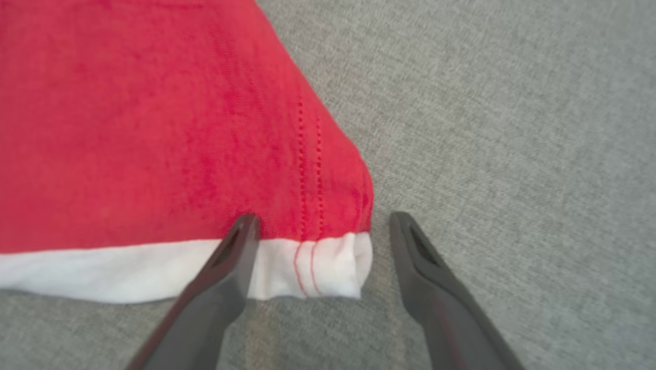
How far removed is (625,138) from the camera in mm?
120

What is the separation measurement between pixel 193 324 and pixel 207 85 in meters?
0.073

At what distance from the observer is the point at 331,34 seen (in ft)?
0.382

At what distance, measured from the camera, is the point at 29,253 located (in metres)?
0.090

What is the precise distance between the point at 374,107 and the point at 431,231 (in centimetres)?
4.4

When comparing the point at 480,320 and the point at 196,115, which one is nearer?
the point at 480,320

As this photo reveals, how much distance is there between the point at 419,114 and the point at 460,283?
58mm

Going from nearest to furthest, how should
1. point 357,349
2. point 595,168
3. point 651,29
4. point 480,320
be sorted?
point 480,320 → point 357,349 → point 595,168 → point 651,29

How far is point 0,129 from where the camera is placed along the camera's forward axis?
0.097 metres

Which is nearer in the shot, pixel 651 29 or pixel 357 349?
pixel 357 349

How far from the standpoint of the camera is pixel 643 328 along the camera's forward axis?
0.103 metres

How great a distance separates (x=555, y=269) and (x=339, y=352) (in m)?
0.072

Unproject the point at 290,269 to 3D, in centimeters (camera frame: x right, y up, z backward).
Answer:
(-1.1, -2.4, -9.4)

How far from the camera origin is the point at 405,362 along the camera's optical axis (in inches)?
3.71

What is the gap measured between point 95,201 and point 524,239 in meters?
0.133

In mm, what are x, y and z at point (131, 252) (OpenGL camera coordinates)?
(-58, -20, -93)

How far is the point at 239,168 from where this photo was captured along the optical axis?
10.0 cm

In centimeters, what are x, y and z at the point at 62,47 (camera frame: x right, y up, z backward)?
(-8.9, 4.6, -10.4)

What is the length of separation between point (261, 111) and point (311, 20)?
0.041m

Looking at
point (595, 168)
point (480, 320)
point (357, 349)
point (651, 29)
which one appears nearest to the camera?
point (480, 320)

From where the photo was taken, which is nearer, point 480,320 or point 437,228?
point 480,320

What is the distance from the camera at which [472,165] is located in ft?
0.361

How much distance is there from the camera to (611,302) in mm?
104
